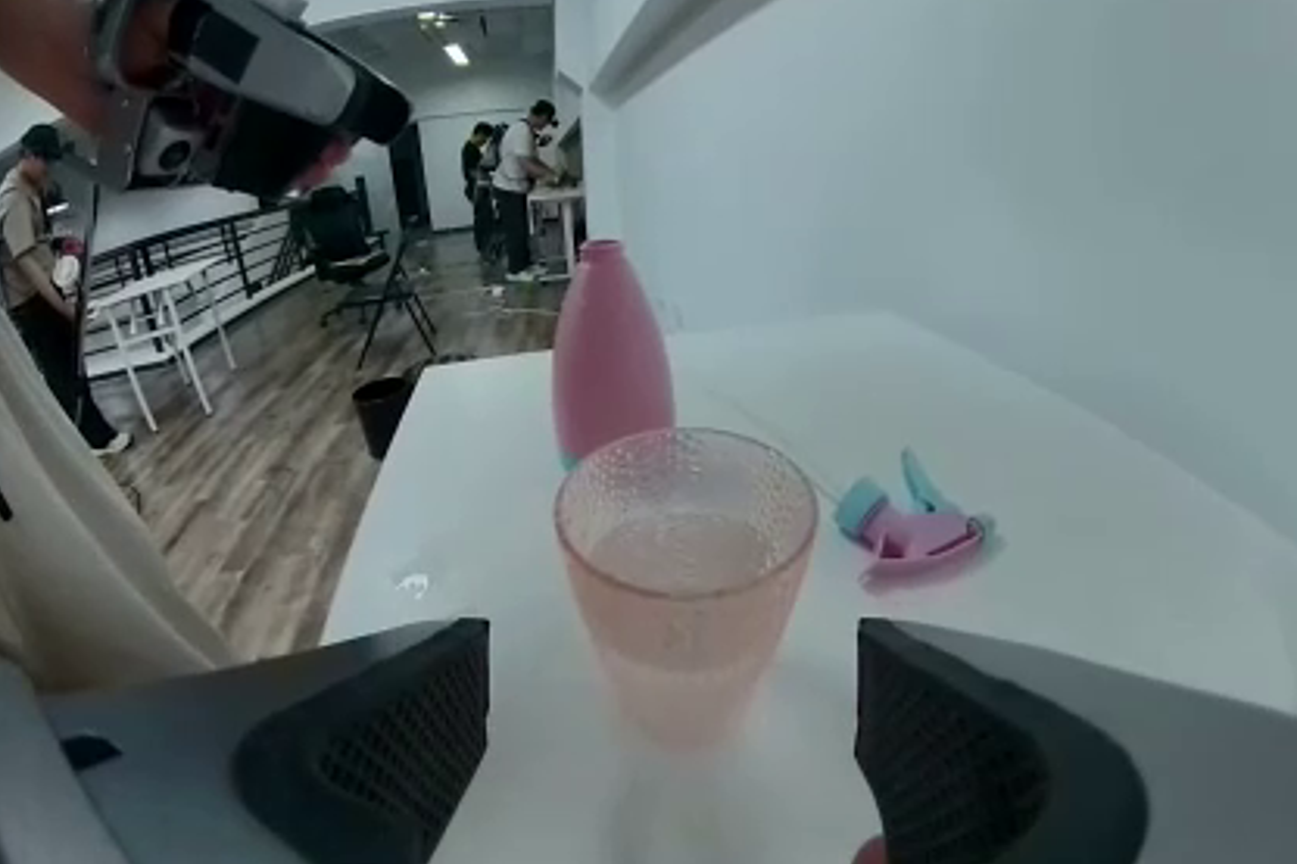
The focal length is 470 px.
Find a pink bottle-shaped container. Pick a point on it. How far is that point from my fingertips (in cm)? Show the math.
Where the fingertips would meet: at (634, 619), depth ~ 10.7 cm
Pink bottle-shaped container: at (609, 354), depth ~ 28.0 cm
Forward = object depth - fingertip depth = 28.0 - 10.7 = 17.3 cm
Right of the fingertips ~ -2.6 cm
Down from the fingertips ~ -8.0 cm
Distance = sqrt(forward**2 + right**2 + down**2) = sqrt(17.3**2 + (-2.6)**2 + (-8.0)**2) = 19.2 cm
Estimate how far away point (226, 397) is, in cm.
233.5
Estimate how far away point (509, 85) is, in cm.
442.9
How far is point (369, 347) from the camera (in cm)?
304.2
